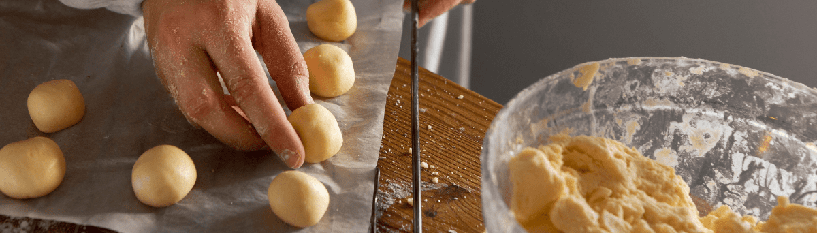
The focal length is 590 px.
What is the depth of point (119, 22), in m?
0.479
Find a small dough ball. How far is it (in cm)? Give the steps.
Location: (163, 176)
Opposite edges: (134, 192), (192, 159)
Apparent span = √((192 - 134)² + (192 - 159)²) = 67 px
Physical span ≈ 3.9 cm
Distance = focal length · physical span / apparent span = 590 · 3.9 / 67 = 34.3 cm
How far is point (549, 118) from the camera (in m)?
0.310
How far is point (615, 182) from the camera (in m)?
0.291
